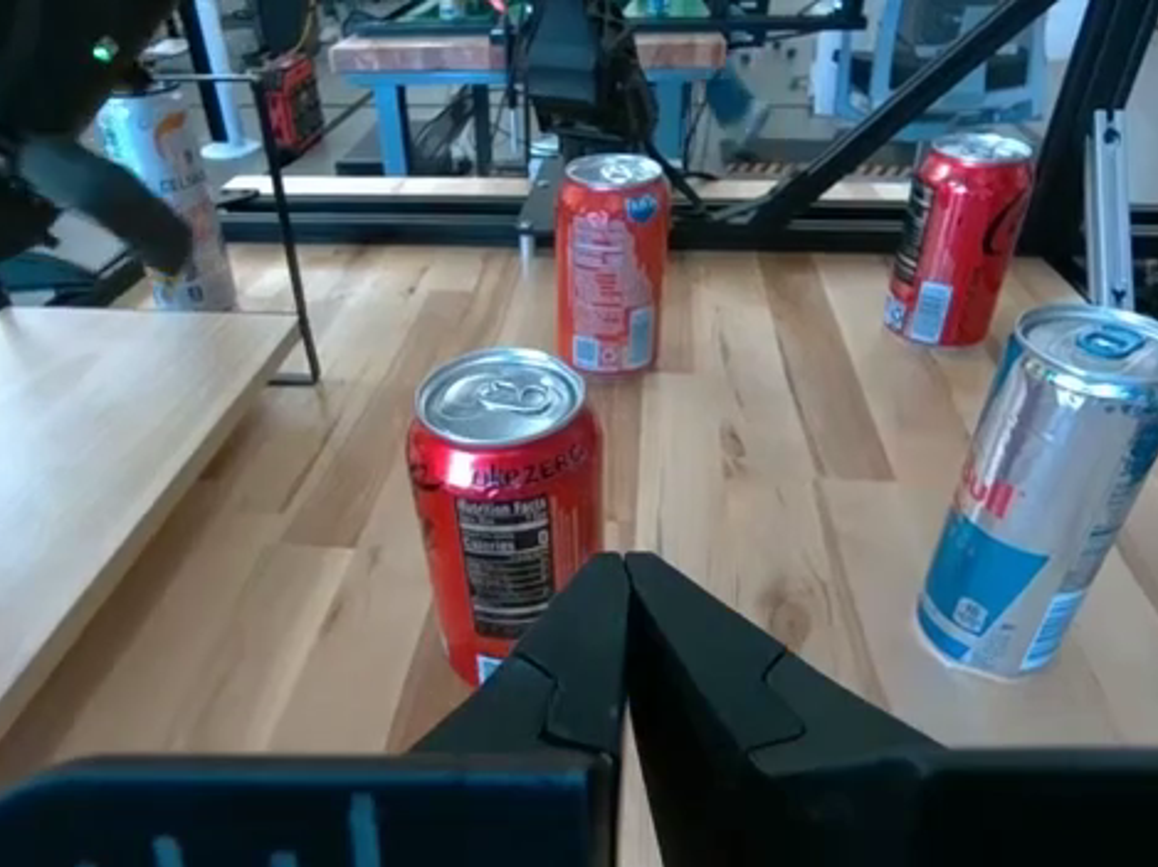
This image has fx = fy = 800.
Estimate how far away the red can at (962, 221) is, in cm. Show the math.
Real size ~ 12.6 cm
Opposite edges: (935, 343), (983, 134)
Apparent size = sqrt((983 - 935)**2 + (343 - 134)**2) = 214 px
Distance = focal length * real size / apparent size = 800 * 12.6 / 214 = 47.1 cm
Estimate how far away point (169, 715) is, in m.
0.308
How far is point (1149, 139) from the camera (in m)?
3.080
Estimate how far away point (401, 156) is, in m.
1.734
